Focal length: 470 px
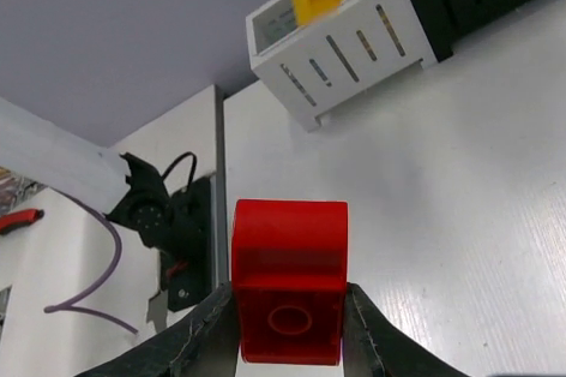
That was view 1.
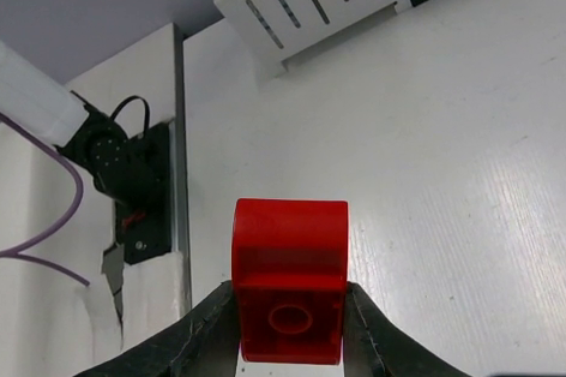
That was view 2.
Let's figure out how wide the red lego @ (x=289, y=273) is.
3.2 cm
